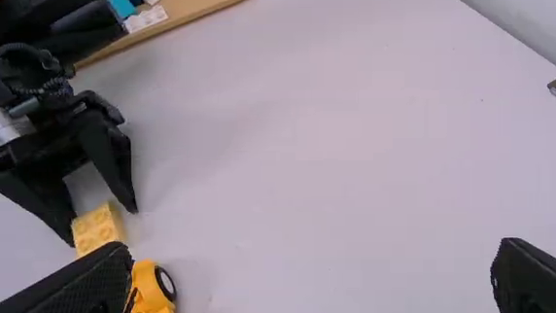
Question: Tell me how far the end effector's fingertips are from the block at pixel (95, 228). (Unit: cm) Leave out the unit.
Answer: 27.3

